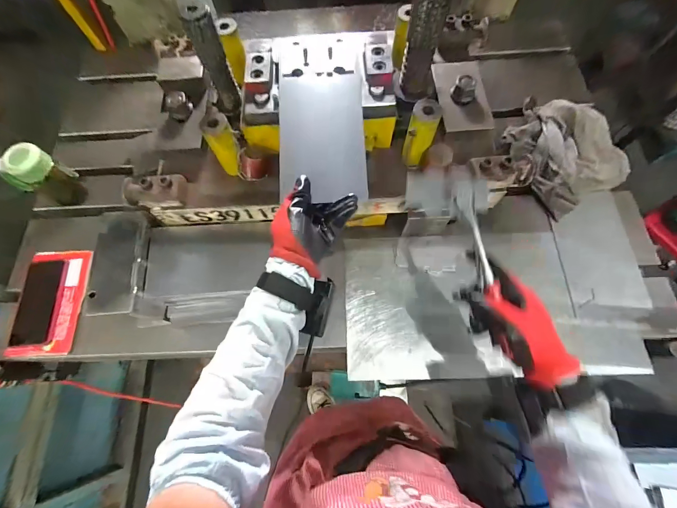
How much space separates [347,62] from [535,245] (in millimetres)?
466

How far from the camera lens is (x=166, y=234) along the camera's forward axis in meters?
0.505

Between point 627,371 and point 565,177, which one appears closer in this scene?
point 627,371

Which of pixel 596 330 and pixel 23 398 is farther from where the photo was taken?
pixel 23 398

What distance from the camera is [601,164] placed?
63.4 centimetres

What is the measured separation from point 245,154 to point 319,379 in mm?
992

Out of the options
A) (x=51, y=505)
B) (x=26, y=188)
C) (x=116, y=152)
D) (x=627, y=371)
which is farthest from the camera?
(x=51, y=505)

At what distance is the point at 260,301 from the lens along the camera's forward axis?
1.092 feet

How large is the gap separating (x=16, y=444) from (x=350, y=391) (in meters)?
1.024

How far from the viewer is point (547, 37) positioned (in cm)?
78.0

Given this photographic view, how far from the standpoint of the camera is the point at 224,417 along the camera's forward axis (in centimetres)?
27.6

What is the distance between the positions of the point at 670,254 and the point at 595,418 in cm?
93.2

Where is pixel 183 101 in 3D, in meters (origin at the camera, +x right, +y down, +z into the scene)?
(-0.267, -0.261, 0.521)

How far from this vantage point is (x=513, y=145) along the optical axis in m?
0.651

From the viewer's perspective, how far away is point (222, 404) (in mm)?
284

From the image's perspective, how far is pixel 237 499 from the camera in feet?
0.833

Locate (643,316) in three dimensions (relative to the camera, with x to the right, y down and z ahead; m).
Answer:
(0.526, 0.109, 0.536)

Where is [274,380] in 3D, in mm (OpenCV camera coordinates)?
(-71, 138, 327)

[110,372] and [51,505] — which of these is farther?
[110,372]

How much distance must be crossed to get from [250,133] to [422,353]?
1.529 ft

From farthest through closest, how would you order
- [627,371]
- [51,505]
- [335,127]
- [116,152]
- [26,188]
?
[51,505], [116,152], [26,188], [627,371], [335,127]

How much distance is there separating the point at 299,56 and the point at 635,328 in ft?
2.361

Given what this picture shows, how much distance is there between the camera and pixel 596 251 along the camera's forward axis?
22.61 inches
